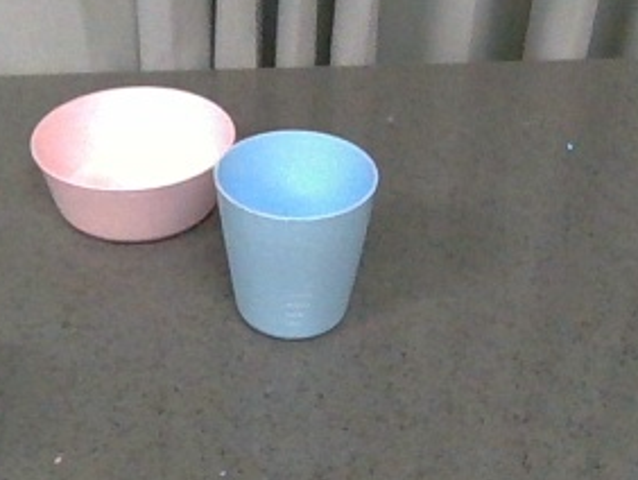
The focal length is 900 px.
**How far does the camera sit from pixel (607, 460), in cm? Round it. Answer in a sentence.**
Looking through the camera, pixel (607, 460) is about 40 cm away.

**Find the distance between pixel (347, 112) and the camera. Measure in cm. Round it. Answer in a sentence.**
The camera is separated from pixel (347, 112) by 65 cm.

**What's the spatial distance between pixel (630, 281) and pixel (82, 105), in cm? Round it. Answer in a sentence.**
Pixel (630, 281) and pixel (82, 105) are 33 cm apart.

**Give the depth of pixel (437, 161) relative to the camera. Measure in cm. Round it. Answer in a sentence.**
In camera coordinates, pixel (437, 161) has a depth of 59 cm.

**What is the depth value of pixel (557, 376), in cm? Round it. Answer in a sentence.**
Pixel (557, 376) appears at a camera distance of 44 cm.

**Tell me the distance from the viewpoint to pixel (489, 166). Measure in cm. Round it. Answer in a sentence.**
In camera coordinates, pixel (489, 166) has a depth of 59 cm.

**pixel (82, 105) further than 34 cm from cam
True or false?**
true

